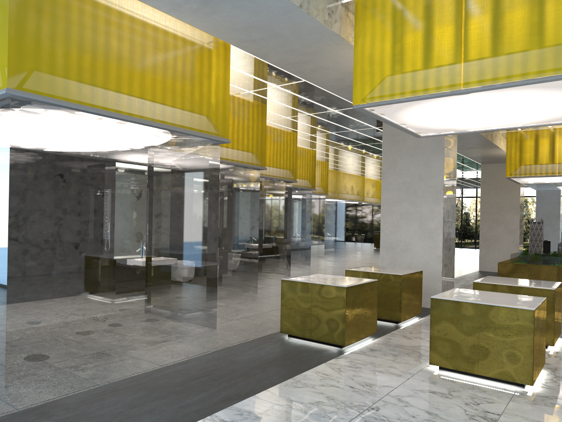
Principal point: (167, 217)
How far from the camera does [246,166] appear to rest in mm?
13881

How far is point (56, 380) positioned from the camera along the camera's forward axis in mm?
6459

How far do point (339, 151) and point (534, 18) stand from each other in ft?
60.8

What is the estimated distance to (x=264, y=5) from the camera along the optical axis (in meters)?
6.72

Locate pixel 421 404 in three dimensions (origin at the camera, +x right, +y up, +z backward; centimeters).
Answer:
(321, -236, -594)

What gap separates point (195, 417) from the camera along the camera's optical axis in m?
5.38

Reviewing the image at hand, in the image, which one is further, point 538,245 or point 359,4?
point 538,245

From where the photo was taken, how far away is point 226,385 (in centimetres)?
644

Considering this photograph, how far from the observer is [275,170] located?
18087mm

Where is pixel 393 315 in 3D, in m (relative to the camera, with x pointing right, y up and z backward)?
(5.07, -2.17, -10.50)

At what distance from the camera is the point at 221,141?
31.2 feet

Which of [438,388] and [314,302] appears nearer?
[438,388]

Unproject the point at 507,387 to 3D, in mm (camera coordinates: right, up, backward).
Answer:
(4821, -2396, -6649)

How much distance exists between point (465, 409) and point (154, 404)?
3862mm

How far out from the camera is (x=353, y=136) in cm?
1977

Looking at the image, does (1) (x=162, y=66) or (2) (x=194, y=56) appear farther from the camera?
(2) (x=194, y=56)

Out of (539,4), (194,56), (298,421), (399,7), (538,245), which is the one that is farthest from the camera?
(538,245)

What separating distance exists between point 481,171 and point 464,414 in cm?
2226

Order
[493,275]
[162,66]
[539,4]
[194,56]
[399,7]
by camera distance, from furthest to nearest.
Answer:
[493,275]
[194,56]
[162,66]
[399,7]
[539,4]

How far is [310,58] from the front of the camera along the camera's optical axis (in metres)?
8.88

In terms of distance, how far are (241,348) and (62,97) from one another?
5.16 metres

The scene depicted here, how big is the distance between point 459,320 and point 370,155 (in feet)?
65.1

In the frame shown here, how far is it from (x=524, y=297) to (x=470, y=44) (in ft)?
13.3
